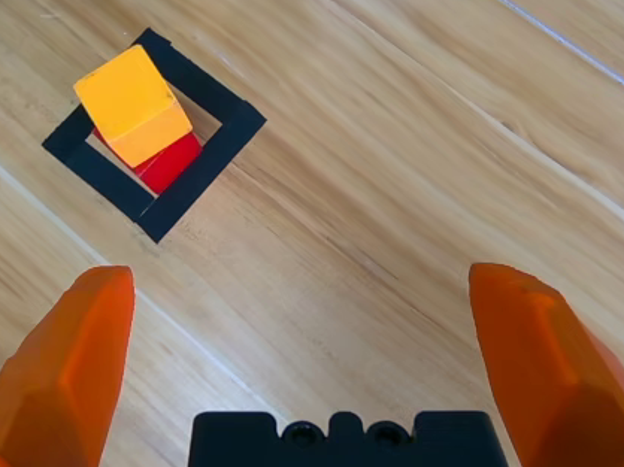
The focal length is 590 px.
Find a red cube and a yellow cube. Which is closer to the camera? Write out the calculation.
Red cube: at (167, 157), depth ~ 32.7 cm
Yellow cube: at (133, 103), depth ~ 28.3 cm
Compare the depths: 28.3 < 32.7
Answer: yellow cube
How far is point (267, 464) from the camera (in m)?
0.076
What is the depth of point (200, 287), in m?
0.348
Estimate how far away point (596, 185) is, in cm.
34.1
